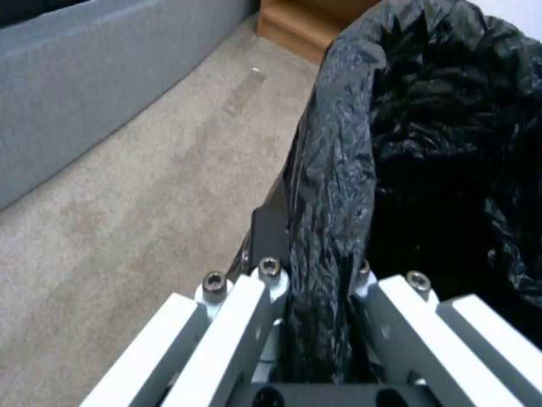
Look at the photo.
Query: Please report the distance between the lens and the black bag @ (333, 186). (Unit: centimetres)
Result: 10.1
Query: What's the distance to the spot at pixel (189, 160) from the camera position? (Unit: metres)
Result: 0.583
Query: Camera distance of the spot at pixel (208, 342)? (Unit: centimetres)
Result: 7.1
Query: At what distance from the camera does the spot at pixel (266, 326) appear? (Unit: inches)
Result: 3.6
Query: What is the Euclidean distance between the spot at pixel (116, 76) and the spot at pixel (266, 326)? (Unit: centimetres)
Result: 56.7
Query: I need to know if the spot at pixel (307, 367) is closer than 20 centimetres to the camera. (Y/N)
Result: Y
